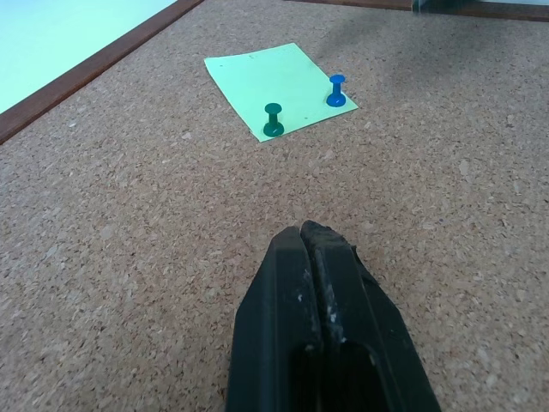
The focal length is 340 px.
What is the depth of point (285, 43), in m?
0.198
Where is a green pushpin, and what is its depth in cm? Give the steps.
Pixel: (272, 119)
Opposite edges: (274, 103), (274, 136)
Span in the image = 136 − 103 = 33 px
True span ≈ 1.4 cm
Depth = focal length × true span ÷ span in the image = 340 × 1.4 ÷ 33 = 14.4 cm
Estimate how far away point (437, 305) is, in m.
0.093
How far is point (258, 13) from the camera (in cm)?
22.9
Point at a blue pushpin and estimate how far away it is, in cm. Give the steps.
Pixel: (335, 89)
Opposite edges: (335, 75), (335, 106)
Span in the image = 106 − 75 = 31 px
True span ≈ 1.4 cm
Depth = focal length × true span ÷ span in the image = 340 × 1.4 ÷ 31 = 15.4 cm
